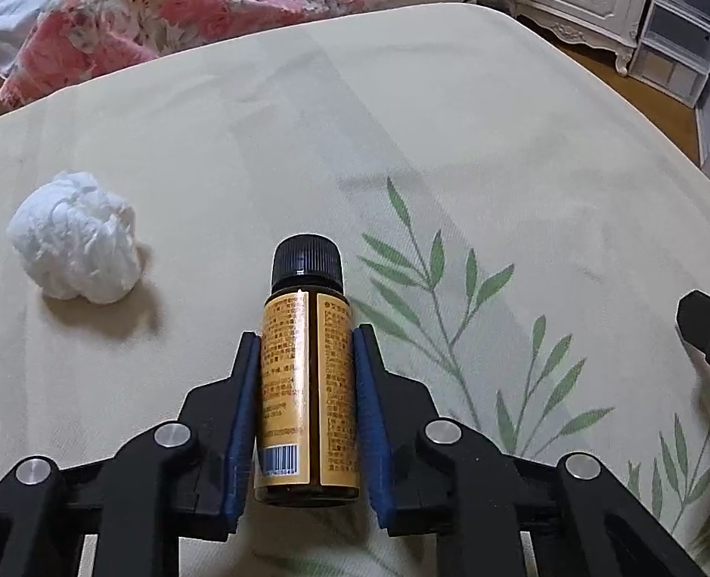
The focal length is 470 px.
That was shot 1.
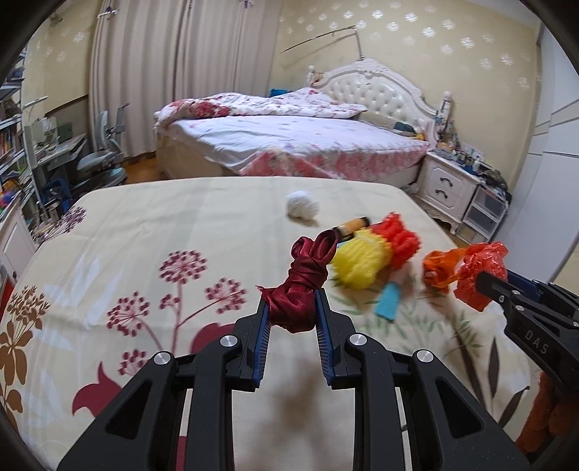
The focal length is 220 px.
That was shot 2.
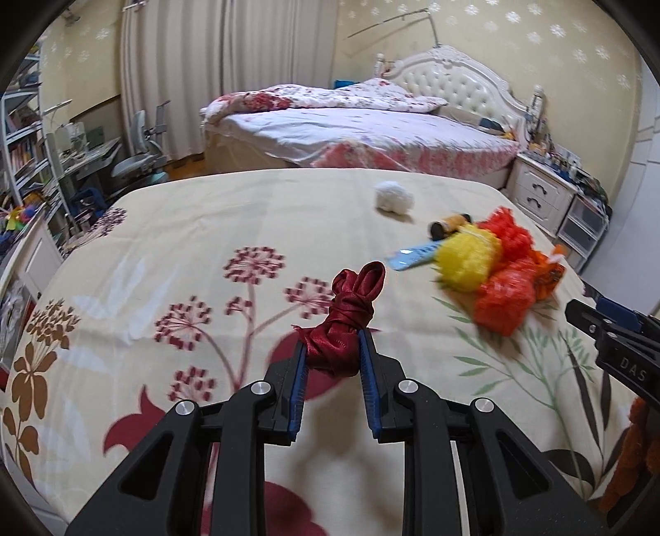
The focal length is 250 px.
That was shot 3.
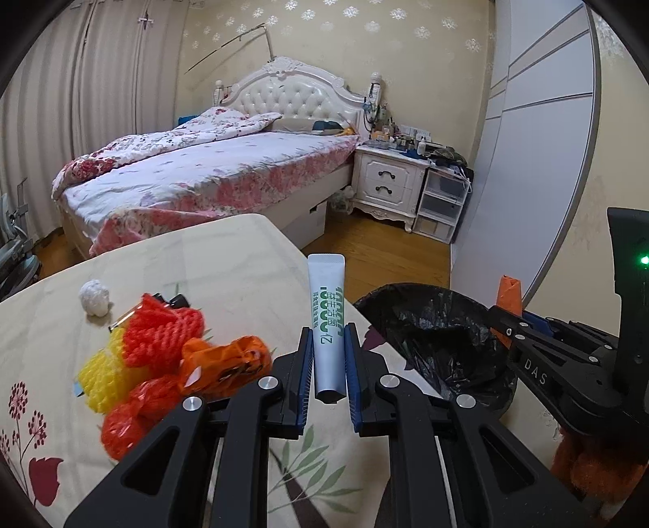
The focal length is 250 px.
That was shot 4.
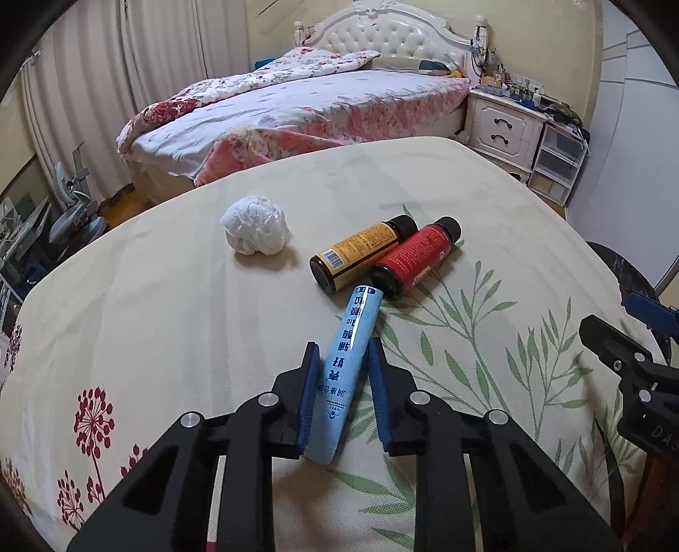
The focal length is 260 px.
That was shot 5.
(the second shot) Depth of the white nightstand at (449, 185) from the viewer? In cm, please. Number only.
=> 147.6
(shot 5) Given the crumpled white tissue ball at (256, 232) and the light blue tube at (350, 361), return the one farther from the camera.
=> crumpled white tissue ball
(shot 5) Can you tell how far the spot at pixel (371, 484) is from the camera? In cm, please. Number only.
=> 8.7
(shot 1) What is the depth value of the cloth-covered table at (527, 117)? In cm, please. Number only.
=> 20.3
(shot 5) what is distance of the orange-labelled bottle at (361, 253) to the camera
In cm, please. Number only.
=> 14.3
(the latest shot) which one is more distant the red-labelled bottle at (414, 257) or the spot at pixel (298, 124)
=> spot at pixel (298, 124)
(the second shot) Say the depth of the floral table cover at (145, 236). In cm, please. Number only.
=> 26.2
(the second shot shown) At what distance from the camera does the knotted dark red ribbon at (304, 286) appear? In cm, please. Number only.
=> 12.0
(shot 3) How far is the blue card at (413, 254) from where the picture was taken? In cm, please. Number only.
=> 24.4
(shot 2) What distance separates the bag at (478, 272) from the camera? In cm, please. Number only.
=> 14.0
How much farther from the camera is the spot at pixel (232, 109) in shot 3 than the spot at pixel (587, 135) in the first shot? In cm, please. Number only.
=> 86.0
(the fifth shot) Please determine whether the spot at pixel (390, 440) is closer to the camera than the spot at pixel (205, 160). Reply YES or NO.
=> YES
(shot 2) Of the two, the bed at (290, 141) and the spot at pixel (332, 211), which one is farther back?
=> bed at (290, 141)
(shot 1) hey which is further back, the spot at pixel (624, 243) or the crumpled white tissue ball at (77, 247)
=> spot at pixel (624, 243)
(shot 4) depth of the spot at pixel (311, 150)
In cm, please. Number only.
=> 119.1
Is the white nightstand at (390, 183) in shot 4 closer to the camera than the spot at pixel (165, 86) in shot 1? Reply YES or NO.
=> NO
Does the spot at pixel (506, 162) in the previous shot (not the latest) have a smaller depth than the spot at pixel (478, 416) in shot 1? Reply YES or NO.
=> NO
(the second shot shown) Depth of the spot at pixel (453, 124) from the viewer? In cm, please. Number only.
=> 149.8
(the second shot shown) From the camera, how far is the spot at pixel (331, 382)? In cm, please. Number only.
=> 6.6
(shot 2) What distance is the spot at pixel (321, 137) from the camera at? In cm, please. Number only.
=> 86.1
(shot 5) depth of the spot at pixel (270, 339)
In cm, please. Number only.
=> 13.6
